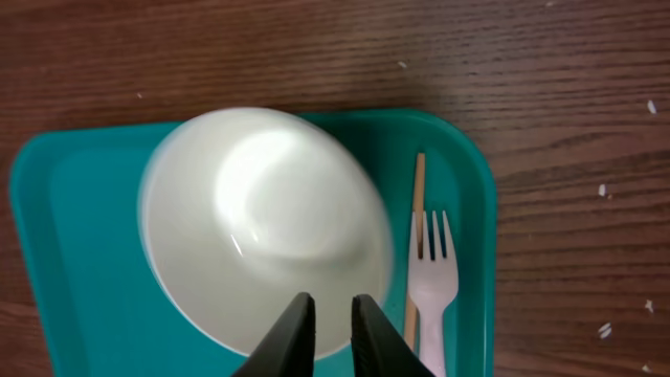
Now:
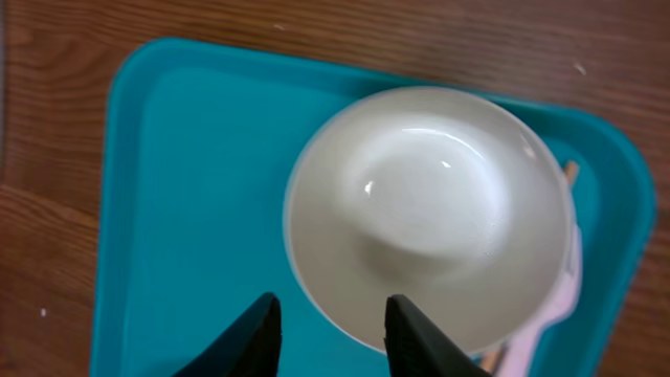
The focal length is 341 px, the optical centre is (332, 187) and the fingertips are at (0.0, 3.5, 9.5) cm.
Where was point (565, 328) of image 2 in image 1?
[463, 307]
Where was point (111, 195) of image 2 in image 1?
[40, 284]
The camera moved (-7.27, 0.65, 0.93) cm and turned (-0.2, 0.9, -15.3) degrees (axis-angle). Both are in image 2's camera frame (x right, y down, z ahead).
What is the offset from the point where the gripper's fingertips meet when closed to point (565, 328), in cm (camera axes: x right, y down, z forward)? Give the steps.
Same point in image 1: (463, 307)
Lens distortion: small
Corrected for the turn = (463, 307) rotated by (0.2, -0.9, 15.3) degrees = (421, 334)
Parallax in x = 421 - 565 = -144 px
Pixels from centre = 421 - 332 = 89 px
Depth = (focal length * move right - pixels from centre * move ahead) / parallax = (341 * (-7.27) - 89 * 0.93) / (-144) = (-2479.07 - 82.77) / (-144) = -2561.84 / (-144) = 17.8 cm
Right of the camera ~ 12.4 cm
Down from the camera ~ 7.5 cm
Offset = (right, down, depth) - fingertips = (12.4, 7.5, 17.8) - (0.0, 3.5, 9.5) = (12.4, 4.0, 8.3) cm
Is that point where the fingertips would close? no
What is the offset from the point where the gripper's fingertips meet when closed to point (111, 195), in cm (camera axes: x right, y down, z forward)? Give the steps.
Same point in image 1: (40, 284)
Lens distortion: small
Corrected for the turn = (40, 284) rotated by (0.2, -0.9, 15.3) degrees = (15, 202)
Parallax in x = 15 - 111 = -96 px
Pixels from centre = 15 - 332 = -317 px
Depth = (focal length * move right - pixels from centre * move ahead) / parallax = (341 * (-7.27) - (-317) * 0.93) / (-96) = (-2479.07 - (-294.81)) / (-96) = -2184.26 / (-96) = 22.8 cm
Right of the camera ~ -15.0 cm
Down from the camera ~ 0.6 cm
Offset = (right, down, depth) - fingertips = (-15.0, 0.6, 22.8) - (0.0, 3.5, 9.5) = (-15.0, -2.9, 13.3) cm
Is that point where the fingertips would close? no
